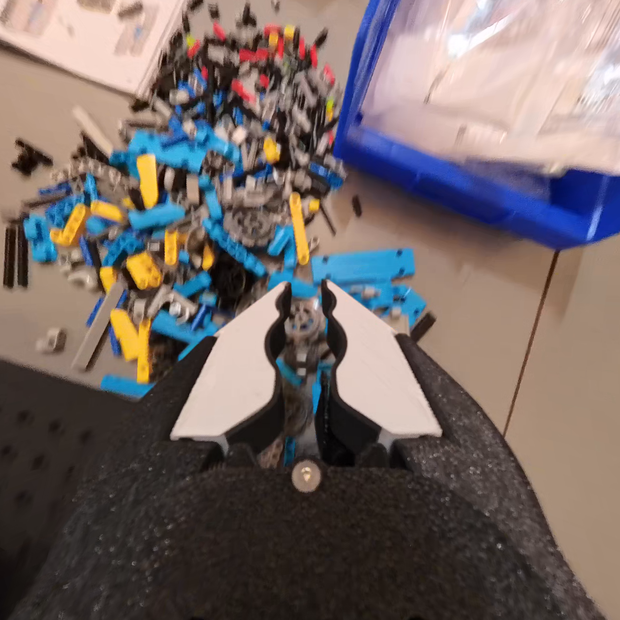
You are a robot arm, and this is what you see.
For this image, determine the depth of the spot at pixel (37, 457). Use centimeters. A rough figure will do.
17 cm
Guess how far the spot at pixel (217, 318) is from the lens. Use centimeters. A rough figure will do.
21 cm
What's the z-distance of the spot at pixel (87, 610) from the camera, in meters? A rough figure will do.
0.04 m
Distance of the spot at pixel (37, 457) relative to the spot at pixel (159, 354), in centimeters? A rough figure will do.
10 cm
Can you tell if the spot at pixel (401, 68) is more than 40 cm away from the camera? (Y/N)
N
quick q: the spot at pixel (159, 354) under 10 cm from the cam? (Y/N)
N
